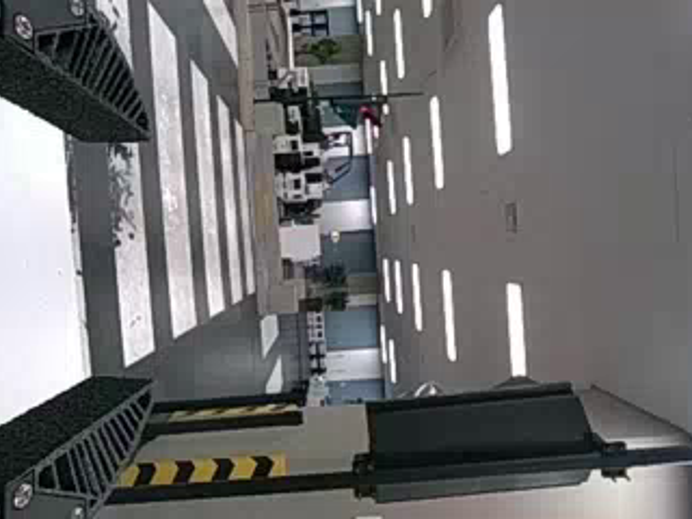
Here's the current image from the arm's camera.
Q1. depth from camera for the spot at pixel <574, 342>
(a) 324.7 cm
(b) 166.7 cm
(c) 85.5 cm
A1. (a) 324.7 cm

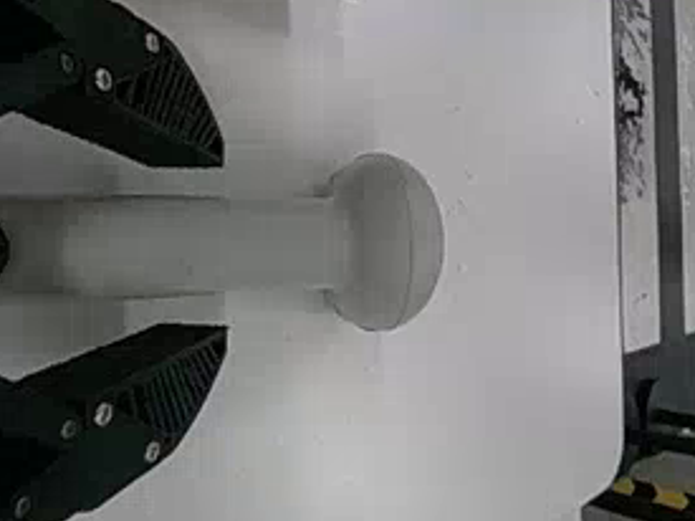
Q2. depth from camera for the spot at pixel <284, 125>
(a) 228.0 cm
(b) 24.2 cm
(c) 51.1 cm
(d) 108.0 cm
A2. (b) 24.2 cm

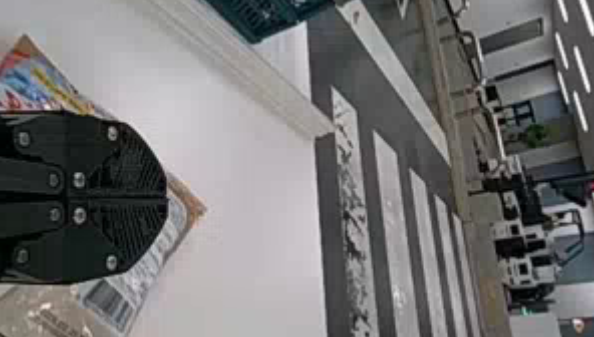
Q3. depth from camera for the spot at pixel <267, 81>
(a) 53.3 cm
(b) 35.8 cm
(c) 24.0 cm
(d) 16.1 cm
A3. (a) 53.3 cm

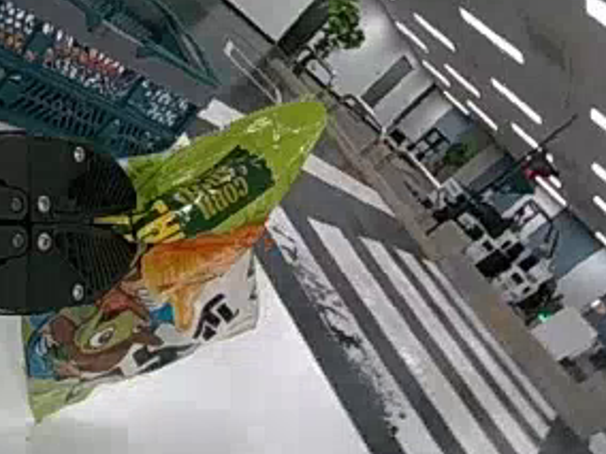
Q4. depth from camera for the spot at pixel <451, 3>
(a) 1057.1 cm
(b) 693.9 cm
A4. (b) 693.9 cm

